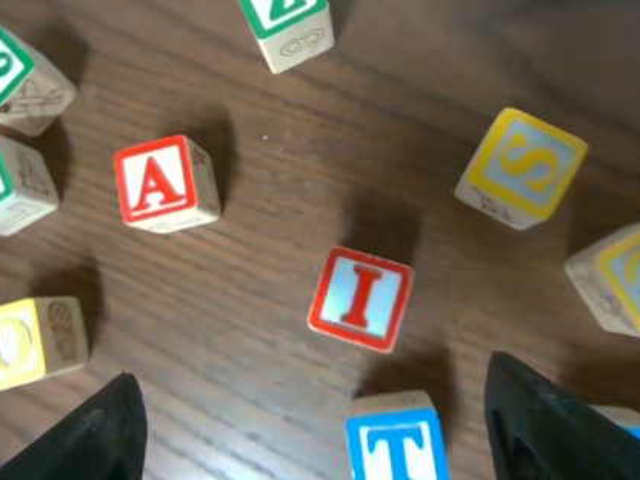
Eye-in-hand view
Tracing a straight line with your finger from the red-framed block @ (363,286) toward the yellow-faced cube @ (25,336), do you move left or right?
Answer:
left
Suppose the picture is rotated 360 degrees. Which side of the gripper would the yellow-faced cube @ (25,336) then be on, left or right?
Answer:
left
